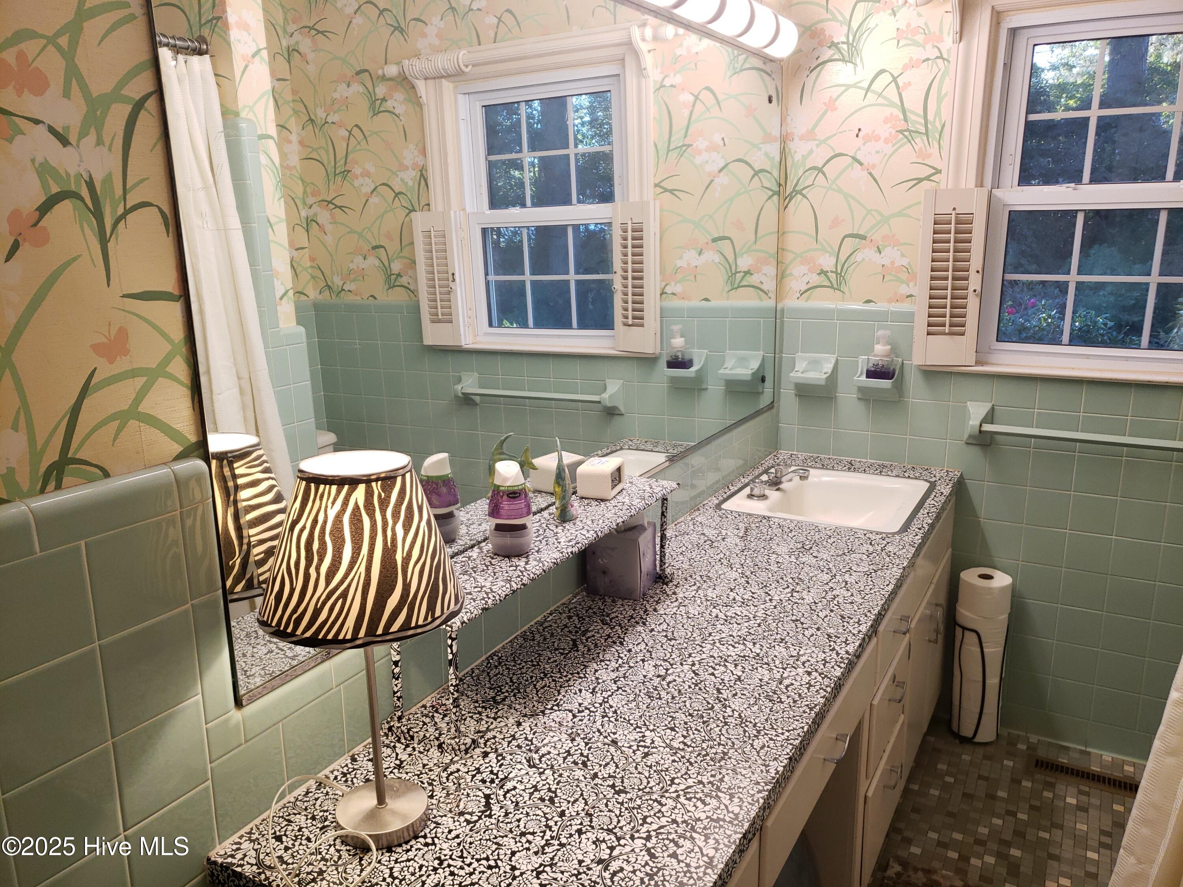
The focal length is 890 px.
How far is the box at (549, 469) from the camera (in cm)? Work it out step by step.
Opposite edges: (533, 459), (587, 459)
Real size ≈ 10.3 cm
Size in pixels = 587 − 533 = 54 px
Distance = focal length × real size ÷ size in pixels = 890 × 10.3 ÷ 54 = 169.8 cm
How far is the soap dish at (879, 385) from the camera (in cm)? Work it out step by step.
Opposite edges: (853, 379), (901, 379)
Real size ≈ 14.2 cm
Size in pixels = 901 − 853 = 48 px
Distance = focal length × real size ÷ size in pixels = 890 × 14.2 ÷ 48 = 263.3 cm
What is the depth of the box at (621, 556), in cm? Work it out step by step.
Opposite edges: (638, 523), (638, 599)
Real size ≈ 14.9 cm
Size in pixels = 599 − 523 = 76 px
Distance = focal length × real size ÷ size in pixels = 890 × 14.9 ÷ 76 = 174.5 cm
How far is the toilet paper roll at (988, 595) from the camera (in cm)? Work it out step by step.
Opposite edges: (958, 592), (1011, 592)
Real size ≈ 15.0 cm
Size in pixels = 1011 − 958 = 53 px
Distance = focal length × real size ÷ size in pixels = 890 × 15.0 ÷ 53 = 251.9 cm
